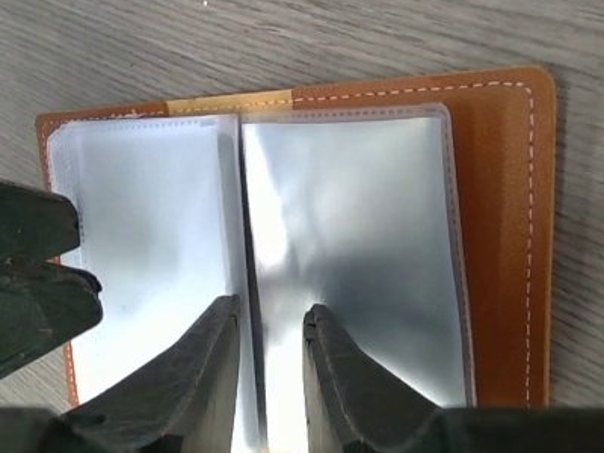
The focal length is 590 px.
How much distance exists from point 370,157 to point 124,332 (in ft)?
0.316

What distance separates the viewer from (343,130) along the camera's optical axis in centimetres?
13.4

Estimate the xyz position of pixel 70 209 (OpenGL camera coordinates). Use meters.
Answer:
(-0.066, 0.005, -0.167)

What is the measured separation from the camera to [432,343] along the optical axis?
0.132 metres

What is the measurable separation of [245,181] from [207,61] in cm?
3.5

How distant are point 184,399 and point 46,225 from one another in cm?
10.2

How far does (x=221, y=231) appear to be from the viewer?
0.502 ft

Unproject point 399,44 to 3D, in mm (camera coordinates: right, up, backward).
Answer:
(21, 40, -132)

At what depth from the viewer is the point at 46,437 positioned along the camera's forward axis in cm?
3.6

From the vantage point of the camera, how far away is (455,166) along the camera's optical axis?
12.7cm

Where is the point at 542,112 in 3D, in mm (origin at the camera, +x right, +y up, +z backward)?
(47, 22, -117)

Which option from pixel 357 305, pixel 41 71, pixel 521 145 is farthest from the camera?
pixel 41 71

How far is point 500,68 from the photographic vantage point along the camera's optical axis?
120 millimetres

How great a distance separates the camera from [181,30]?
162 mm

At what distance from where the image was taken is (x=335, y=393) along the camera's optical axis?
0.087 metres

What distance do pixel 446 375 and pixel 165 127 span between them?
95 mm

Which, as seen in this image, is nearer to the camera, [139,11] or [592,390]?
[592,390]

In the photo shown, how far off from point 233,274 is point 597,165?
8.8cm

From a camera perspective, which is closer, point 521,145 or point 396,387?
point 396,387

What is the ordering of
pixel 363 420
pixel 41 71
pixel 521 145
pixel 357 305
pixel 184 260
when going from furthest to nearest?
1. pixel 41 71
2. pixel 184 260
3. pixel 357 305
4. pixel 521 145
5. pixel 363 420

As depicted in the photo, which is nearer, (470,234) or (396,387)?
(396,387)

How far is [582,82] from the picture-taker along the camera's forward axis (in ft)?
0.376

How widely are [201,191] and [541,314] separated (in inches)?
3.40
